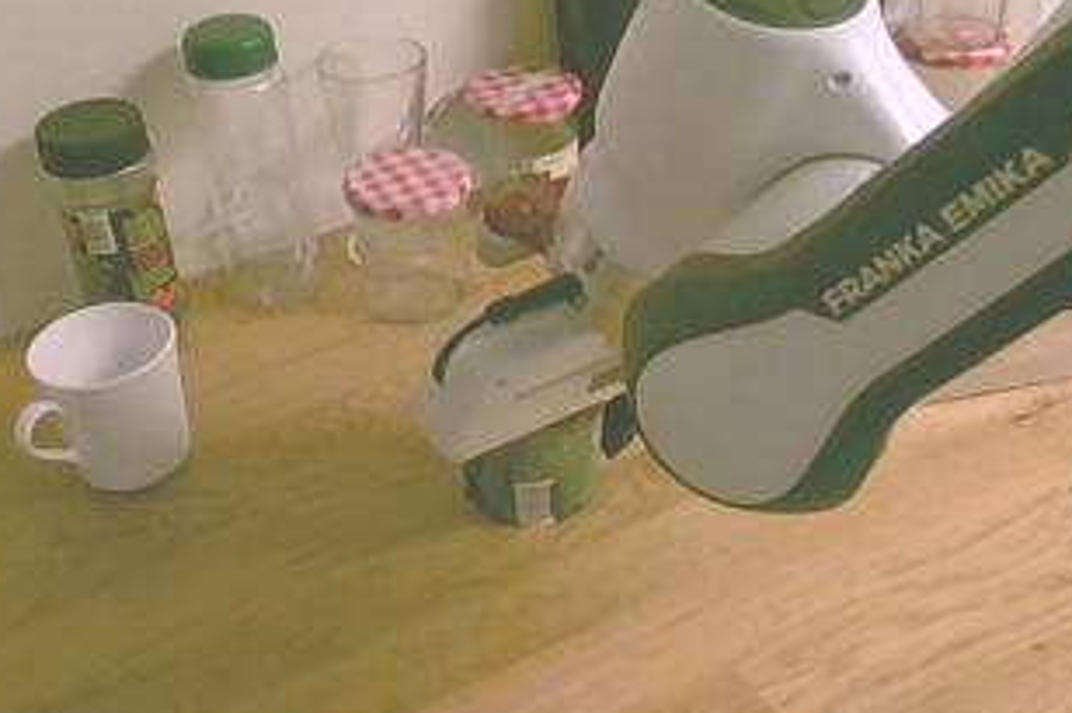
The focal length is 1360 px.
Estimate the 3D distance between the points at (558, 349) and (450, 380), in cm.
4.9
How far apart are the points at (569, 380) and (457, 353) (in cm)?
7.2
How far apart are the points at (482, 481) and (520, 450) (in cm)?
4.1
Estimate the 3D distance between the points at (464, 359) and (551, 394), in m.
0.061
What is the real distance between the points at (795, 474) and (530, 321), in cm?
17.8
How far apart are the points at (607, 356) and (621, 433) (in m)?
0.129
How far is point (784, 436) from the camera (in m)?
0.438
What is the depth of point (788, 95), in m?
0.483
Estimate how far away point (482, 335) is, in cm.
57.9
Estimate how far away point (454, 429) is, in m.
0.610
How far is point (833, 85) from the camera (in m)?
0.480
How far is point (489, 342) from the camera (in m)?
0.586
